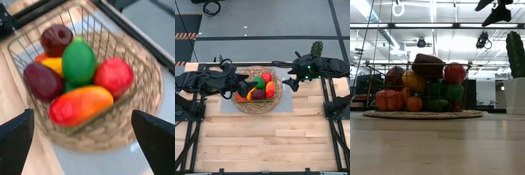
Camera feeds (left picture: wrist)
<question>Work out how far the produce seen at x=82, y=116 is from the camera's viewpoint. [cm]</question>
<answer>Approximately 27.1cm.</answer>
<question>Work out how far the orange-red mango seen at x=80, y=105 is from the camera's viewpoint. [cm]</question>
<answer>Approximately 27.1cm.</answer>
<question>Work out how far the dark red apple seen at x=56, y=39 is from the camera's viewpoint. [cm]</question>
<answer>Approximately 36.4cm.</answer>
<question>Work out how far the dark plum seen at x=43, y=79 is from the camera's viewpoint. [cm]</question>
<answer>Approximately 29.5cm.</answer>
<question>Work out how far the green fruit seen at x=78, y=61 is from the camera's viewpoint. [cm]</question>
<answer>Approximately 29.0cm.</answer>
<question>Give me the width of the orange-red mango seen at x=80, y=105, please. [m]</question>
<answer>Approximately 0.059m.</answer>
